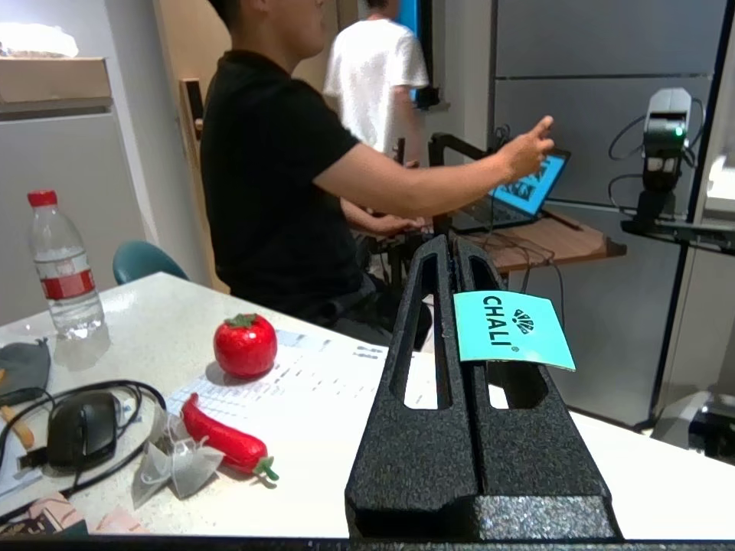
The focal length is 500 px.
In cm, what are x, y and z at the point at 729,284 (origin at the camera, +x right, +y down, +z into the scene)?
(109.6, 2.6, 141.0)

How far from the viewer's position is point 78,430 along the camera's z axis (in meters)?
0.522

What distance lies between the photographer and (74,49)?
187.5 cm

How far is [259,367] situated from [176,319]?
9.44 inches

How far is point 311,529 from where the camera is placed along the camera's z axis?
41.4 cm

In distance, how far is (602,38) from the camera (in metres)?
1.336

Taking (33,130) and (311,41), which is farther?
(33,130)

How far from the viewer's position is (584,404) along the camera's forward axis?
72.23 inches

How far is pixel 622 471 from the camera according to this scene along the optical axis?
0.436m

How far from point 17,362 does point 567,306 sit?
1.577 meters

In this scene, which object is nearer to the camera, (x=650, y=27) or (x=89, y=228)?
(x=650, y=27)

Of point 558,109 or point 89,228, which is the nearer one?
point 558,109

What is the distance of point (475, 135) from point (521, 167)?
0.742 meters

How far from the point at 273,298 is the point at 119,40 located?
1.681 m

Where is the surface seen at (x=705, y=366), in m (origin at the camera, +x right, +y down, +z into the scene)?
(1.108, 0.297, 1.529)

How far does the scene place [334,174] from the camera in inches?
34.78

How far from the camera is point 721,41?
1.206 m
